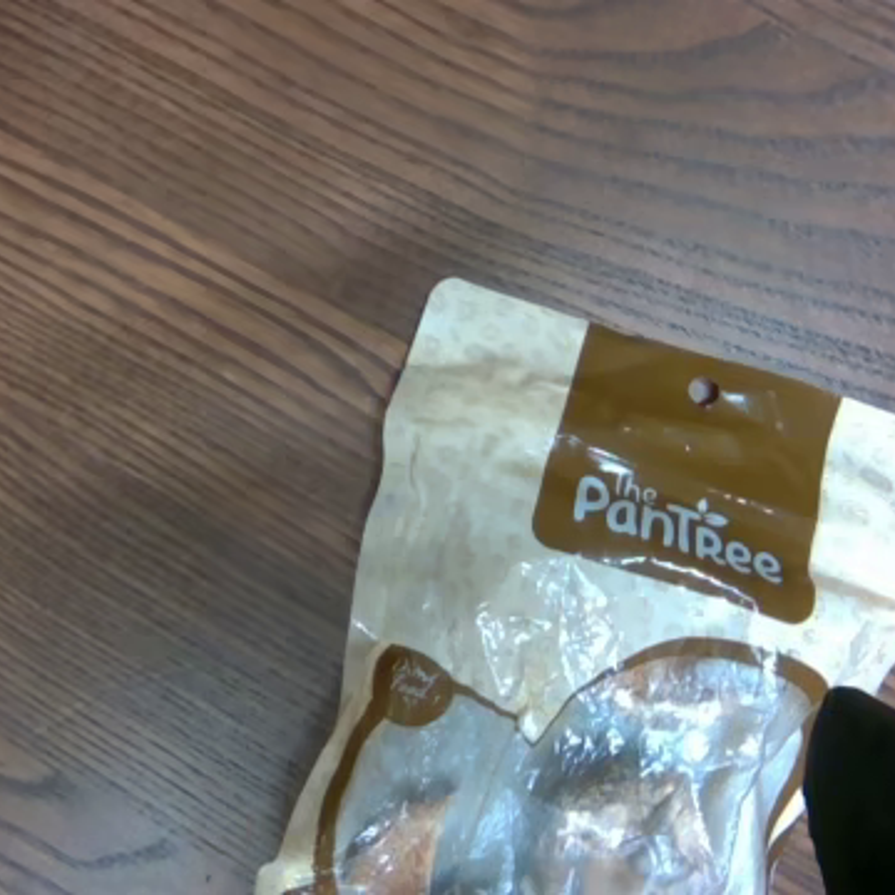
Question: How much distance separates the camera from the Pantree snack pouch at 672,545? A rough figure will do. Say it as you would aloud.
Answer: one hundred ninety-seven millimetres

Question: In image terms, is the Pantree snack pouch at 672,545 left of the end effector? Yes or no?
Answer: no

